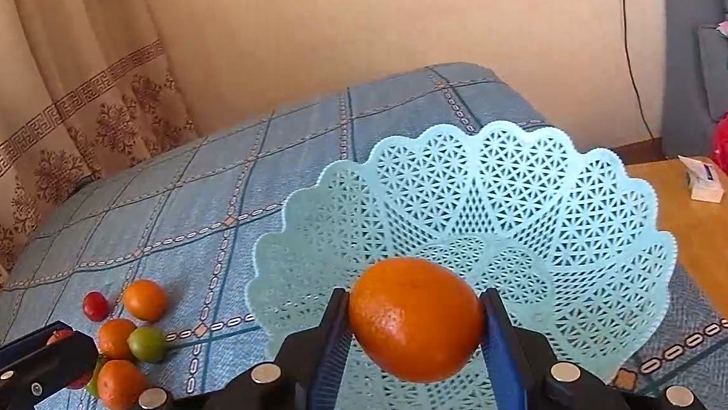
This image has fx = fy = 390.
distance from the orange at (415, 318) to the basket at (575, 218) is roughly 16.3 centimeters
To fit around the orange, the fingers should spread 4.0 centimeters.
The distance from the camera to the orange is 10.1 centimeters.
